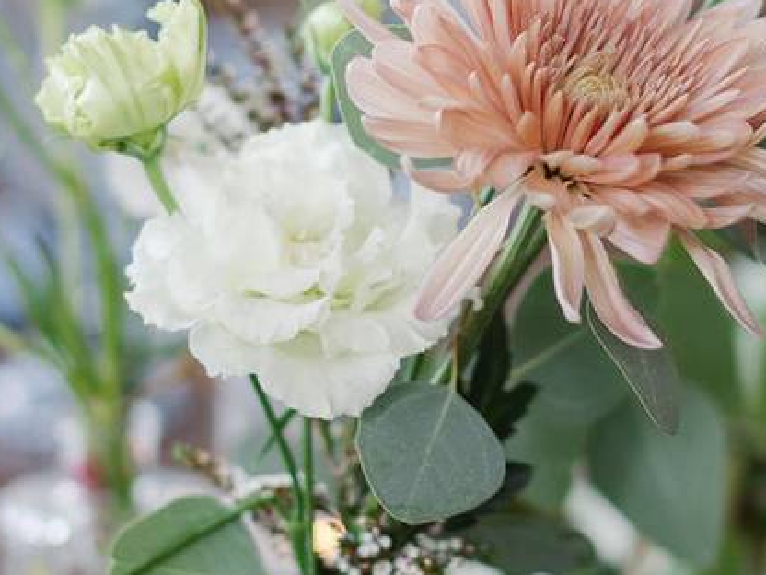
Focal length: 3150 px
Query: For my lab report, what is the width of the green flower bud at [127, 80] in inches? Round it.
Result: 1 inch.
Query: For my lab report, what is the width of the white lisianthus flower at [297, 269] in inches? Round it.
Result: 2 inches.
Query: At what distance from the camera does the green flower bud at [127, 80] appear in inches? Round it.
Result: 24 inches.
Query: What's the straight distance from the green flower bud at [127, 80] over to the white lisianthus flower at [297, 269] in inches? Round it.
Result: 2 inches.
